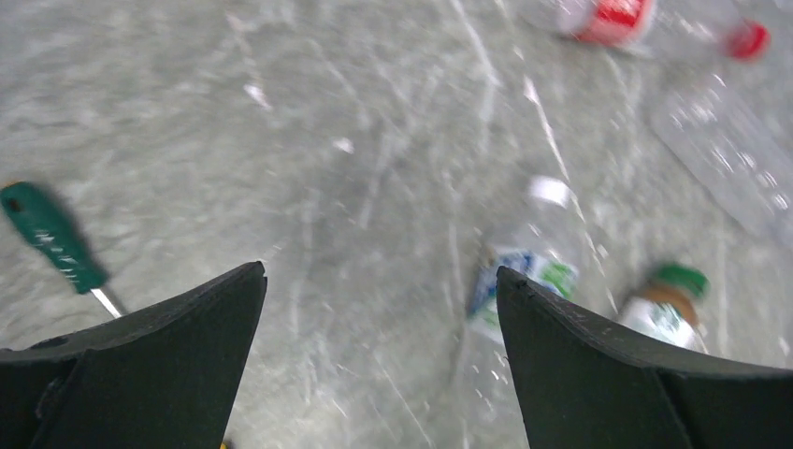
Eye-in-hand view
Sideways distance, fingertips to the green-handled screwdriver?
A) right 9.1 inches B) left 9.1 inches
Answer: B
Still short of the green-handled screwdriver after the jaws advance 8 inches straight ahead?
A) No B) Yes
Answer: A
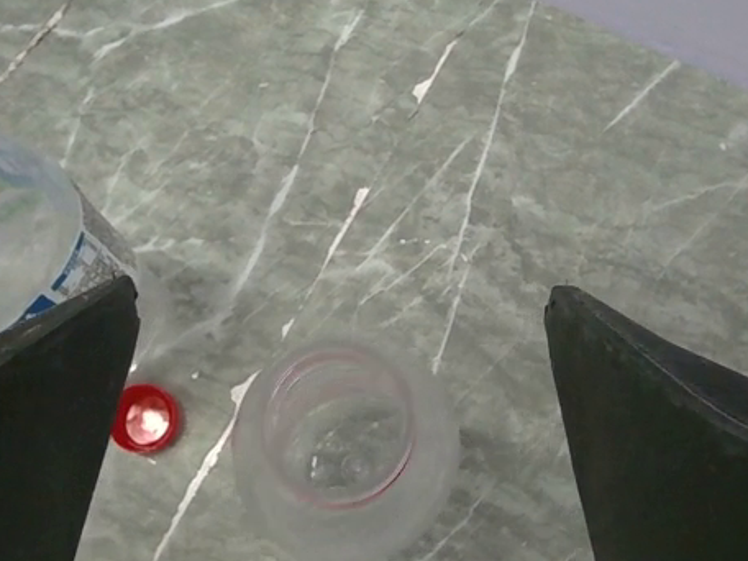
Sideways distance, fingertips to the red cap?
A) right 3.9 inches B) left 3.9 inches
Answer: B
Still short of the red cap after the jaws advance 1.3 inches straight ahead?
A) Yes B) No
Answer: A
